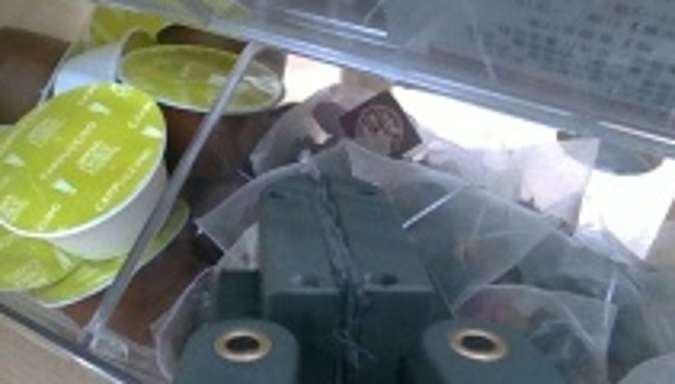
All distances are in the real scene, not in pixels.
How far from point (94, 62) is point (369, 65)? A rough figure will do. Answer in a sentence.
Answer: The Euclidean distance from point (369, 65) to point (94, 62) measures 0.11 m.
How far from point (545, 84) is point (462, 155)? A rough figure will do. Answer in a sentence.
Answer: The Euclidean distance from point (462, 155) to point (545, 84) measures 0.08 m.
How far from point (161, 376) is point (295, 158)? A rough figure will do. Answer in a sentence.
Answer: The Euclidean distance from point (295, 158) to point (161, 376) measures 0.07 m.
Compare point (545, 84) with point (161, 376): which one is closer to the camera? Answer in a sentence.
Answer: When point (545, 84) and point (161, 376) are compared by distance to the camera, the closer is point (545, 84).
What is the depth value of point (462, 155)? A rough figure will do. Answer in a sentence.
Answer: The distance between the lens and point (462, 155) is 0.22 m.
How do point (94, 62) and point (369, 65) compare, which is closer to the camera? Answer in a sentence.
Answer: Looking at point (94, 62) and point (369, 65), what sits nearer the lens is point (369, 65).
